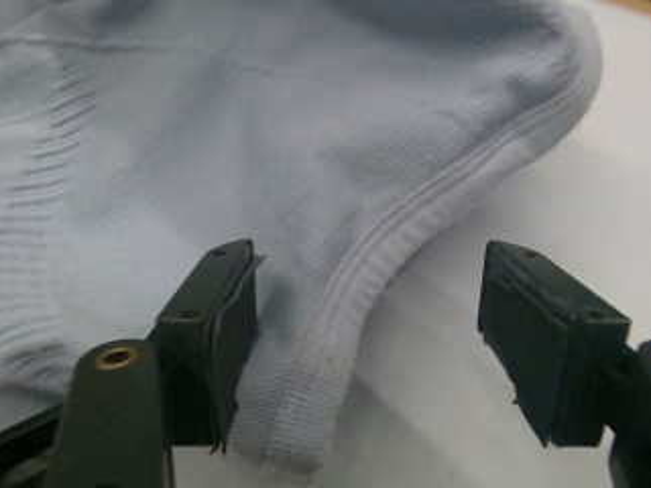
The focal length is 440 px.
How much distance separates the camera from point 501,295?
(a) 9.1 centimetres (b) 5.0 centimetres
(a) 9.1 centimetres
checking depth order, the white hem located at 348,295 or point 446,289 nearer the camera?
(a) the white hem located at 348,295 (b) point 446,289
(a) the white hem located at 348,295
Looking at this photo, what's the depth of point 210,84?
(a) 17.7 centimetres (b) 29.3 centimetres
(a) 17.7 centimetres
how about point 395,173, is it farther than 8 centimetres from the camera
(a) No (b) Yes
(b) Yes
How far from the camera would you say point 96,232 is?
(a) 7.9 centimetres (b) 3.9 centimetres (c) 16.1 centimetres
(c) 16.1 centimetres
